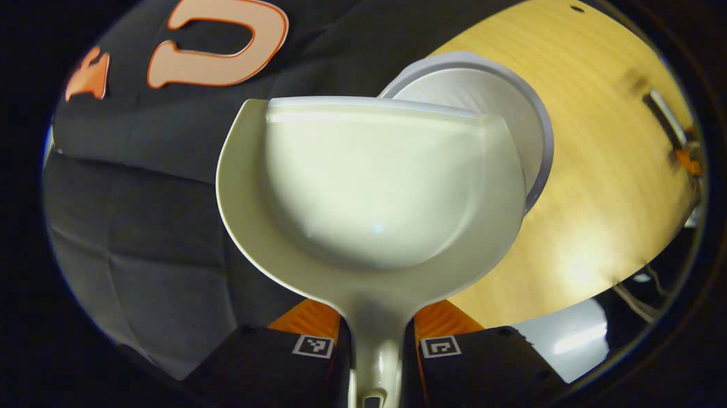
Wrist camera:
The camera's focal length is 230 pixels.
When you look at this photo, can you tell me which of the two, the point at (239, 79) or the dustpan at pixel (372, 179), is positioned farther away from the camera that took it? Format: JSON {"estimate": "point at (239, 79)"}
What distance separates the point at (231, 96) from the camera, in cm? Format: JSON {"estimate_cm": 24.9}
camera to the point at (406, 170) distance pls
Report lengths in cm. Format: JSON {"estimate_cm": 14.7}
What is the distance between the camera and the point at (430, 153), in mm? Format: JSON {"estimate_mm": 146}
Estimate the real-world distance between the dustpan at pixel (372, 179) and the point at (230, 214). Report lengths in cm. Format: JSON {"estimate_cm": 9.6}
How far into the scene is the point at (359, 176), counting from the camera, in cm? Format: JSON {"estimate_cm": 14.8}
